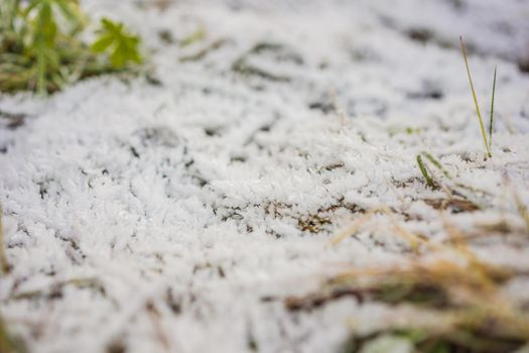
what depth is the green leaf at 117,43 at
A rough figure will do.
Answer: 30 cm
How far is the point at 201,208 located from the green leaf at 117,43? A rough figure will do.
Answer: 15 cm
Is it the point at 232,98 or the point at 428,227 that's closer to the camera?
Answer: the point at 428,227
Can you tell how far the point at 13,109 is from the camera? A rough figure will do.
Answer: 28 cm
